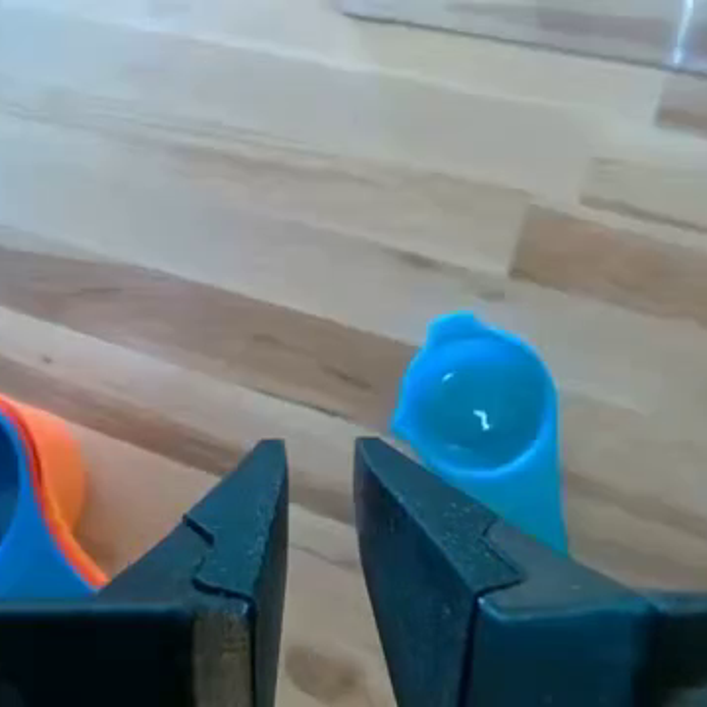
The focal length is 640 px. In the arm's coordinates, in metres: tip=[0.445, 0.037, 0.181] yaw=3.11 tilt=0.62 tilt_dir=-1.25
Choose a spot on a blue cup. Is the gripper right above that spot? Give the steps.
Blue cup: at (478, 405)
Where the gripper would land: (389, 484)
Error right in the image ≈ 0.039 m
Error up in the image ≈ 0.032 m
Image right, in the arm's axes = (cos(yaw), sin(yaw)) = (cos(3.11), sin(3.11)) = (-1.000, 0.032)
Image up, in the arm's axes = (-sin(yaw), cos(yaw)) = (-0.032, -1.000)
Move = error right × image right + error up × image up = 0.039 × (-1.000, 0.032) + 0.032 × (-0.032, -1.000) = (-0.040, -0.031) m
Goal = tip + move = (0.445, 0.037) + (-0.040, -0.031) = (0.405, 0.006) m
Length of the move = √((-0.040)² + (-0.031)²) = 0.051 m
Lined up (within 0.02 m)? 0.051 ≥ 0.02, so no
